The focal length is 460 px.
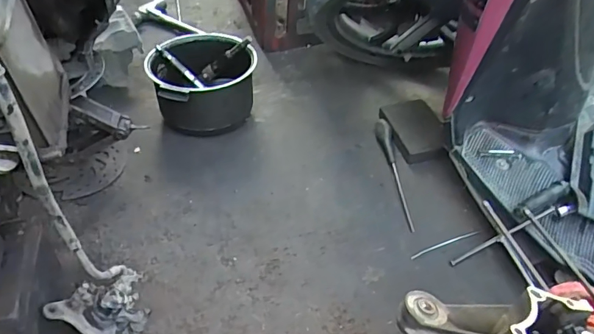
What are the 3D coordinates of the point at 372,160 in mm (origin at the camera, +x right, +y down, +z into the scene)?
(169, -14, 1029)

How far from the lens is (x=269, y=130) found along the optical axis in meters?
1.085

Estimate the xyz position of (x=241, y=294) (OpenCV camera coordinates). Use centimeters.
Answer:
(-9.3, 21.6, 78.1)

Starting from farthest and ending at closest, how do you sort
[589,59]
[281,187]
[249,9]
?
[249,9]
[281,187]
[589,59]

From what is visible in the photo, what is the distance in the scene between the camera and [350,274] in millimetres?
827

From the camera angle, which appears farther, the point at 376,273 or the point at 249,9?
the point at 249,9

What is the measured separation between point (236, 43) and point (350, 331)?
0.675 meters

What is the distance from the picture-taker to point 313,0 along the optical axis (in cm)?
101.2

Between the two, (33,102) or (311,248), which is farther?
(311,248)

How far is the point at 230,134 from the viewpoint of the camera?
1.060 metres

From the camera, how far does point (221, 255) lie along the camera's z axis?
0.831m

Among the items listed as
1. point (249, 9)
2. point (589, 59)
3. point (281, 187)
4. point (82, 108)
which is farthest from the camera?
point (249, 9)

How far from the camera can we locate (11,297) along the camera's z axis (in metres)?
0.584

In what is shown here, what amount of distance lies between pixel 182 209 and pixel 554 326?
670mm

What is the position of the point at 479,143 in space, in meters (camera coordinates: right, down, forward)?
(0.363, -0.047, 0.921)

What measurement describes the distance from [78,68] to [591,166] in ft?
3.063

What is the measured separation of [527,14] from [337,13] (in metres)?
0.503

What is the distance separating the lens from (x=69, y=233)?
56.0cm

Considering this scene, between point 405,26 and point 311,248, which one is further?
point 405,26

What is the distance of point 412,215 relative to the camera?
3.045ft

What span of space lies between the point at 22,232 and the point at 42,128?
255 millimetres

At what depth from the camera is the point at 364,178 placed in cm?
99.4

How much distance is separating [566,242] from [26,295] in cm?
83.0
